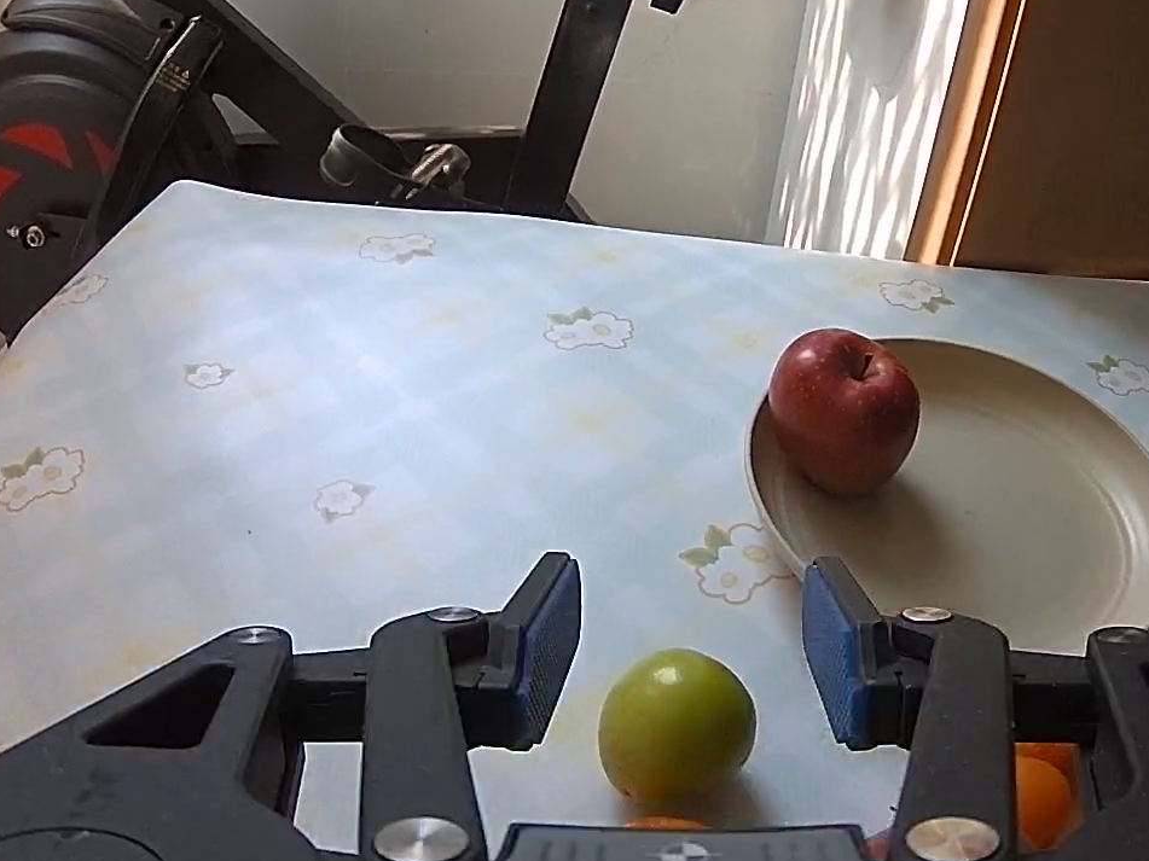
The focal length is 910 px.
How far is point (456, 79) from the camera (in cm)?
110.3
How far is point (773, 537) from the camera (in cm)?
32.3
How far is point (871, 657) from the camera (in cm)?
10.8
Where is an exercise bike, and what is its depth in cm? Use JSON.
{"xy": [82, 109], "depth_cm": 77.2}
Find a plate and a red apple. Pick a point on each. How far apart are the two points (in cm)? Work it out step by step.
Plate: at (1028, 517), depth ≈ 37.4 cm
Red apple: at (840, 391), depth ≈ 34.6 cm
Offset in the image plane ≈ 10.8 cm
Depth offset = 37.4 - 34.6 = 2.8 cm
Total distance = sqrt(offset in the image plane^2 + depth offset^2) = sqrt(10.8^2 + 2.8^2) = 11.2 cm
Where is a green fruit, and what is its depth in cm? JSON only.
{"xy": [679, 719], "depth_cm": 24.0}
